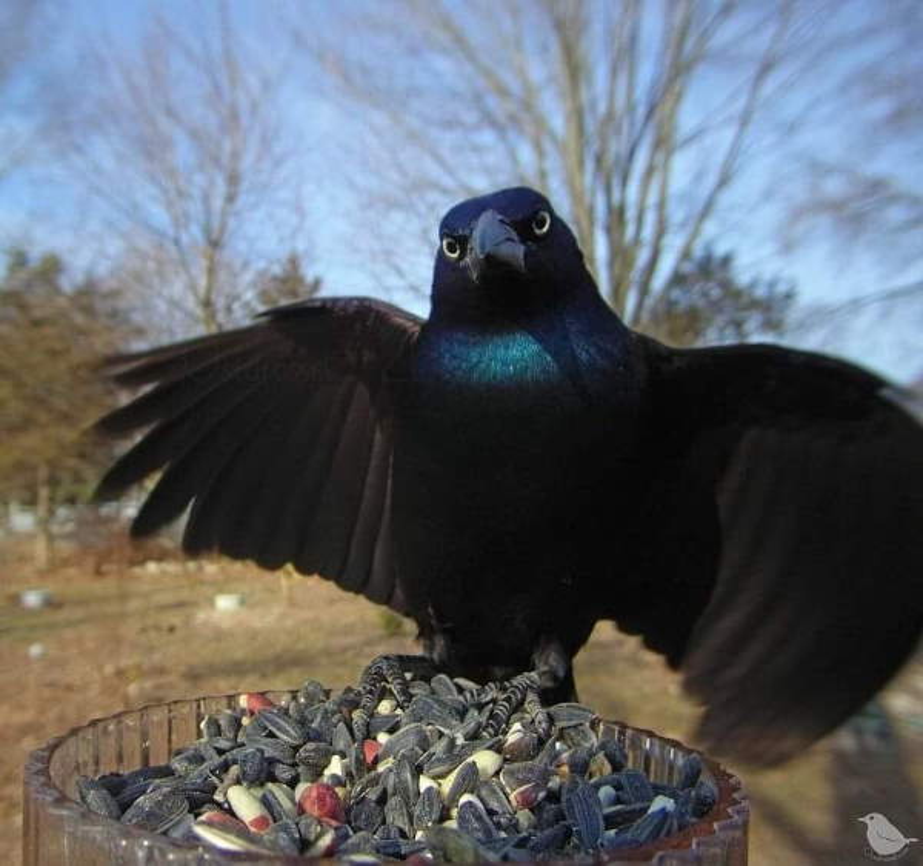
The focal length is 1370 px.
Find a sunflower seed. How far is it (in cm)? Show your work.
Pixel: (583, 814)
Edge pixels: (576, 780), (593, 849)
Apparent size = √((593 - 576)² + (849 - 780)²) = 71 px
Real size ≈ 1.2 cm
Depth = focal length · real size / apparent size = 1370 · 1.2 / 71 = 23.2 cm
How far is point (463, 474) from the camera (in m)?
0.32
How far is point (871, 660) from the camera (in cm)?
32.2
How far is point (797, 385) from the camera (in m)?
0.34
